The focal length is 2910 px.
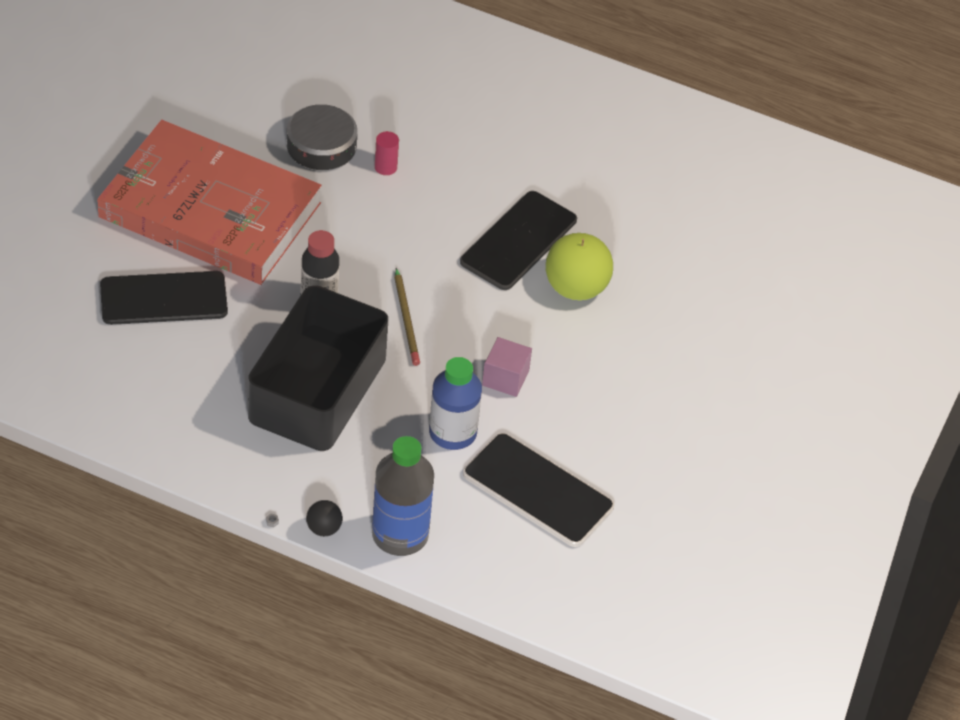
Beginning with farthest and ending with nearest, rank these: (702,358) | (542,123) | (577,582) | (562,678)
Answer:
1. (562,678)
2. (542,123)
3. (702,358)
4. (577,582)

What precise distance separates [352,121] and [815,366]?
634 millimetres

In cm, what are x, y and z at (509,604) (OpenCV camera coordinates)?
(3.2, 26.1, 310.5)

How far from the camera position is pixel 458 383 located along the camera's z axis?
3163 mm

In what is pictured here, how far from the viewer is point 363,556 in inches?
123.32

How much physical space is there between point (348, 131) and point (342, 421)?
43.2 centimetres

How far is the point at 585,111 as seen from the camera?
3585mm

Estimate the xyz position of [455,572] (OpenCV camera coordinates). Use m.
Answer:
(-0.026, 0.229, 3.127)

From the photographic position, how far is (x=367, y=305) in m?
3.27

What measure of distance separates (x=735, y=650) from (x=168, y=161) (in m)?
0.91

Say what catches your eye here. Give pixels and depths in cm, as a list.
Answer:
- phone (518, 240): 342.9 cm
- ball (324, 518): 311.7 cm

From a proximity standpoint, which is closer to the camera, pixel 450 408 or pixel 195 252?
pixel 450 408

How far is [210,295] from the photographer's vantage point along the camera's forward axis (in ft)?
10.97

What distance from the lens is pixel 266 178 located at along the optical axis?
343.4 cm

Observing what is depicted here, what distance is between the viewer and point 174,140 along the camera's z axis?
346.3 cm

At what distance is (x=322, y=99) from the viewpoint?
356.8cm

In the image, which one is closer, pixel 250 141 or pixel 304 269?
pixel 304 269

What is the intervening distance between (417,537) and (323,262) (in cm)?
36.1
